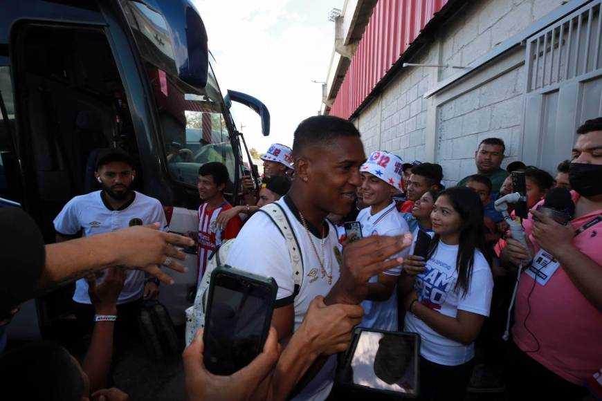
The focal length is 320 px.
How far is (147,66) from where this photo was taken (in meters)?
2.82

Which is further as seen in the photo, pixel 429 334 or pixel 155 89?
pixel 155 89

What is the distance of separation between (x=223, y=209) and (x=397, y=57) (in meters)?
5.18

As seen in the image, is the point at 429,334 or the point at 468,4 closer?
the point at 429,334

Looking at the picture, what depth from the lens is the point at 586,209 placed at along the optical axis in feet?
5.64

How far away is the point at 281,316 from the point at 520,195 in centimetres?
155

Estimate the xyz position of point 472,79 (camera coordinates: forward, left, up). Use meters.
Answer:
(4.07, -2.21, 1.55)

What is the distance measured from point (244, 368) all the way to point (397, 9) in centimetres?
733

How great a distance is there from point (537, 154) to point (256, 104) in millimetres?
4202

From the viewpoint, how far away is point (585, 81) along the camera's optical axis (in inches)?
97.8

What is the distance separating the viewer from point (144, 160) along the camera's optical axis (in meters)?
2.79

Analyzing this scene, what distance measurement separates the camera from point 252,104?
18.6 feet

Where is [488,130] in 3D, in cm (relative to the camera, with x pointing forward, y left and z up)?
(382, -227, 85)

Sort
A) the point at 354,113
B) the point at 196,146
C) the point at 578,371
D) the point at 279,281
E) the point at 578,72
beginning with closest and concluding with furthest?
the point at 279,281 < the point at 578,371 < the point at 578,72 < the point at 196,146 < the point at 354,113

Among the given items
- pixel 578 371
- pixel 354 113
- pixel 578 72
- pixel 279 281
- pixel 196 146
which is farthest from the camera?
pixel 354 113

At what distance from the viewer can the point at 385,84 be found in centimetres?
830

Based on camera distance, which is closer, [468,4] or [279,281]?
[279,281]

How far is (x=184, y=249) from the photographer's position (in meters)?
2.92

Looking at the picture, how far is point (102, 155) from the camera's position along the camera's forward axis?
268cm

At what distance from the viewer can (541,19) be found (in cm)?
284

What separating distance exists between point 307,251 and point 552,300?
1422mm

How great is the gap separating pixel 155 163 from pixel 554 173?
140 inches

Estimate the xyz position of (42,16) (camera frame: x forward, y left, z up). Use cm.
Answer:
(253, 206, 147)
